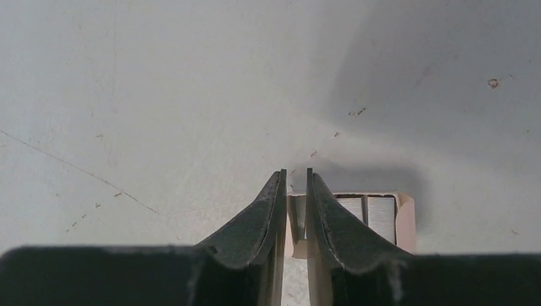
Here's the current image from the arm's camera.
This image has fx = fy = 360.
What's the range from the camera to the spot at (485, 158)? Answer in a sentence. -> Along the camera's viewing axis, the spot at (485, 158) is 15.2 centimeters out.
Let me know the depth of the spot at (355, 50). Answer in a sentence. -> The z-distance from the camera to the spot at (355, 50) is 16.1 centimeters.
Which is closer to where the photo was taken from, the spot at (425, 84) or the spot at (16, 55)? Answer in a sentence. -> Looking at the spot at (425, 84) and the spot at (16, 55), the camera sits closer to the spot at (425, 84).
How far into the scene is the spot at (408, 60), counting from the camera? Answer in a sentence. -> The distance from the camera to the spot at (408, 60) comes out to 15.3 centimeters.
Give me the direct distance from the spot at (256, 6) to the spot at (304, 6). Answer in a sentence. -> distance from the spot at (256, 6) to the spot at (304, 6) is roughly 2.4 centimeters
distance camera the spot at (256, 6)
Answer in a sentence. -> The z-distance from the camera to the spot at (256, 6) is 17.2 centimeters.
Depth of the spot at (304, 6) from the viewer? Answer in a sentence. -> In this image, the depth of the spot at (304, 6) is roughly 16.4 centimeters.
